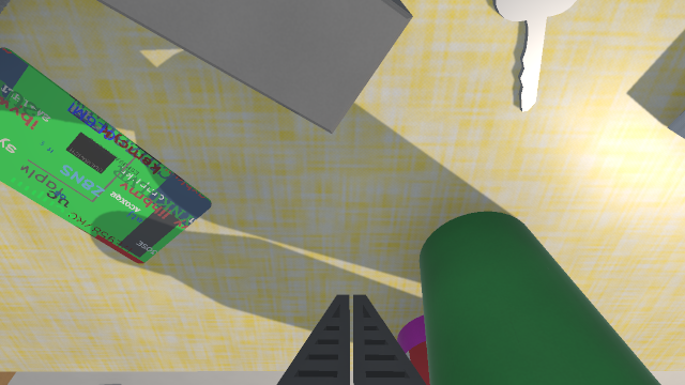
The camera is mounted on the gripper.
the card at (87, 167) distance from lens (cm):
15.3
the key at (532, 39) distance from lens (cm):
12.5
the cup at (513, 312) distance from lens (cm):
12.0
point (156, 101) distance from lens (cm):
13.9
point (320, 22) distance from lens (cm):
9.3
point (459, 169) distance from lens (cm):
15.6
